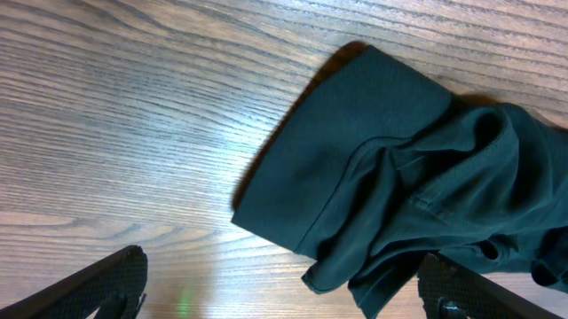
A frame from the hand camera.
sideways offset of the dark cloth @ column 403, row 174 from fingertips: right 87 mm
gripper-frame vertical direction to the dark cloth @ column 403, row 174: down
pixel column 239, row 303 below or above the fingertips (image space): below
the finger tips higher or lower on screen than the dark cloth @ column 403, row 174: lower
